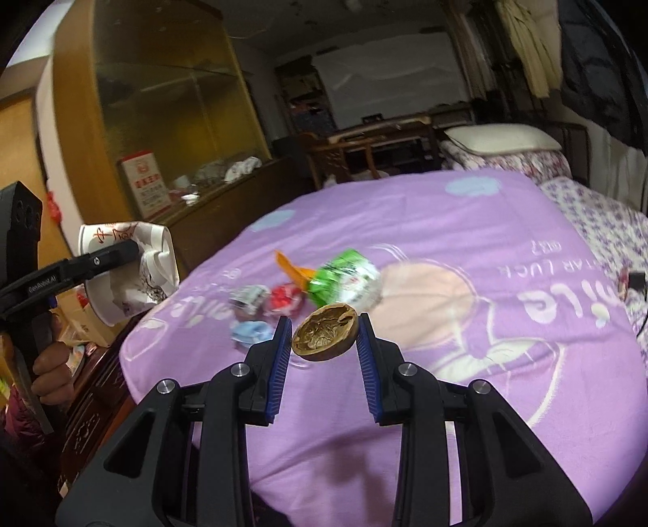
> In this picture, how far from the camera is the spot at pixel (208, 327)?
37.6 centimeters
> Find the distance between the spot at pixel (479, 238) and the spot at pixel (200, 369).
46.7 centimeters
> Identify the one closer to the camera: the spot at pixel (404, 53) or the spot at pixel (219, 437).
the spot at pixel (219, 437)
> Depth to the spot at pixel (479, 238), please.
34.7 centimeters
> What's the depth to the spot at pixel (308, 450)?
16.6 centimeters
